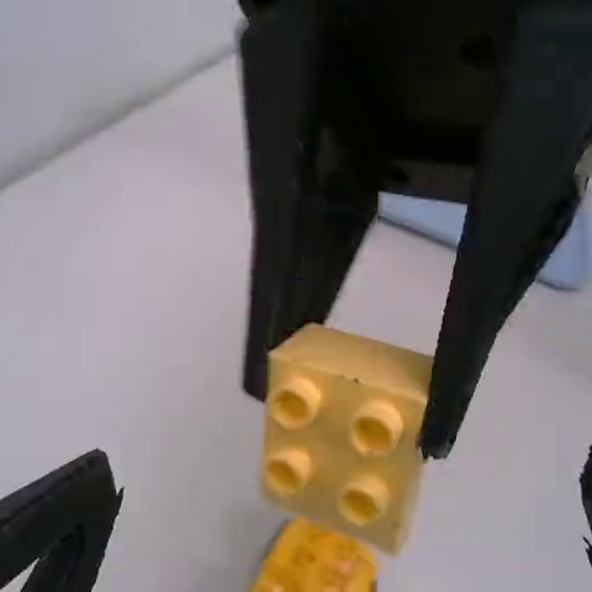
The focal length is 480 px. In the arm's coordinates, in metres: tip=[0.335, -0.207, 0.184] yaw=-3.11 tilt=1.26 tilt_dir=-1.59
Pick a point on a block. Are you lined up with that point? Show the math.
Block: pixel (342, 463)
Going straight down, the gripper lands at: (351, 475)
Offset right in the picture ≈ -0.003 m
Offset up in the picture ≈ 0.001 m
Picture right, in the arm's axes = (cos(yaw), sin(yaw)) = (cos(-3.11), sin(-3.11)) = (-1.000, -0.032)
Picture up, in the arm's axes = (-sin(yaw), cos(yaw)) = (0.032, -1.000)
Move = offset right · picture right + offset up · picture up = -0.003 · (-1.000, -0.032) + 0.001 · (0.032, -1.000) = (0.003, -0.001) m
Target = tip + move = (0.335, -0.207) + (0.003, -0.001) = (0.338, -0.208) m
Length of the move = √(0.003² + (-0.001)²) = 0.003 m
Lined up (within 0.02 m)? 0.003 < 0.02, so yes
